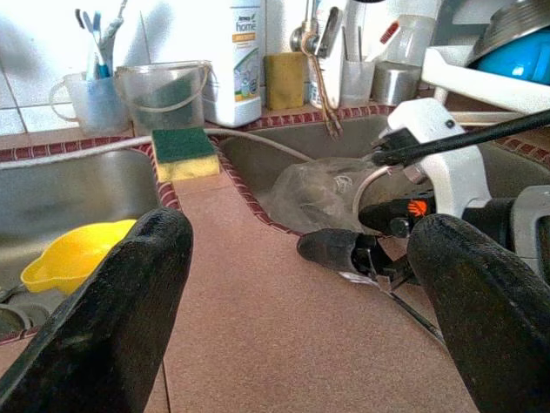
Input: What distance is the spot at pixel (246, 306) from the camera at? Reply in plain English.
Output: The spot at pixel (246, 306) appears at a camera distance of 23.2 cm.
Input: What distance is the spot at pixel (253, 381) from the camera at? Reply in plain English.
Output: The spot at pixel (253, 381) appears at a camera distance of 18.8 cm.
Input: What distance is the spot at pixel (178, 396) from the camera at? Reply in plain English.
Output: The spot at pixel (178, 396) appears at a camera distance of 18.1 cm.
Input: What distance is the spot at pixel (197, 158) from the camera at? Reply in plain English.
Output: The spot at pixel (197, 158) appears at a camera distance of 38.8 cm.
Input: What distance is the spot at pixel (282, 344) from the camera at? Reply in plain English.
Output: The spot at pixel (282, 344) appears at a camera distance of 20.7 cm.
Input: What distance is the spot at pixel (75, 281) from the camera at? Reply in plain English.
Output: The spot at pixel (75, 281) appears at a camera distance of 40.7 cm.
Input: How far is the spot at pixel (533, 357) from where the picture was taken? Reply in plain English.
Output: The spot at pixel (533, 357) appears at a camera distance of 5.8 cm.
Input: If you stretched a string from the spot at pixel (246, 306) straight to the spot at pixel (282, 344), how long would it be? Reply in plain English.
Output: The straight-line distance between the spot at pixel (246, 306) and the spot at pixel (282, 344) is 3.7 cm.
